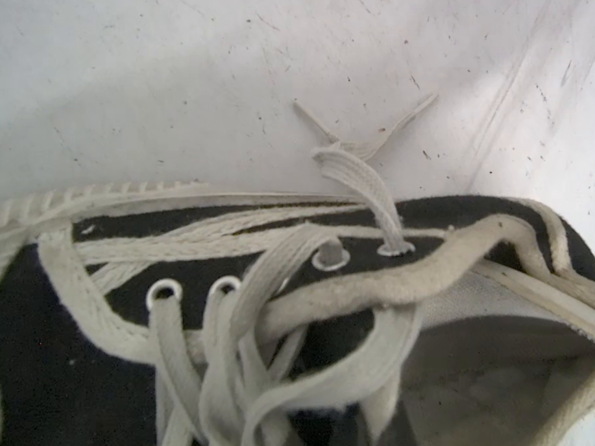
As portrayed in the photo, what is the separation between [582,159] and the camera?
0.226 m

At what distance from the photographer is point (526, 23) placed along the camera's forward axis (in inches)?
8.14

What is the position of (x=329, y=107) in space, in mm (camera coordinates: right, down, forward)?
(14, -45, 174)

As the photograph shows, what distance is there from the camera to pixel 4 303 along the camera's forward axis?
12.1cm

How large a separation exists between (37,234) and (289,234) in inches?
2.64

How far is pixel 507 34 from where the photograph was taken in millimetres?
203

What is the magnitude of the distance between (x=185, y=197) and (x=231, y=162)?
0.071ft

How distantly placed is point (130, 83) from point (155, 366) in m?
0.088

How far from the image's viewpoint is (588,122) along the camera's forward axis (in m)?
0.226

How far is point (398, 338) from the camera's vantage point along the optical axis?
87 mm

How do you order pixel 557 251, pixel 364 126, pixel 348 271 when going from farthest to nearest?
pixel 364 126, pixel 557 251, pixel 348 271

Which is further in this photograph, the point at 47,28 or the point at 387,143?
the point at 387,143

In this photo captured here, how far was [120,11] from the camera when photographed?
0.149 m

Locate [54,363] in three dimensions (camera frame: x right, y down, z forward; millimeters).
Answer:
(-57, 30, 120)

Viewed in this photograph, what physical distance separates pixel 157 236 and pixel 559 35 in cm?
22.7

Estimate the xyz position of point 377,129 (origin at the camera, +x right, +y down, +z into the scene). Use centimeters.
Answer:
(3.5, -3.8, 18.2)

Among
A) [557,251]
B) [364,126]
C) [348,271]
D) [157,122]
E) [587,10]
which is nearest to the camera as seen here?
[348,271]

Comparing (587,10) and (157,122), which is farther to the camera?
(587,10)

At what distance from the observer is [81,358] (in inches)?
4.66

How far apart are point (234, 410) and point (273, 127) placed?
101mm

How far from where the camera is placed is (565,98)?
0.219 metres

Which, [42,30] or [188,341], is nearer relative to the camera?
[188,341]
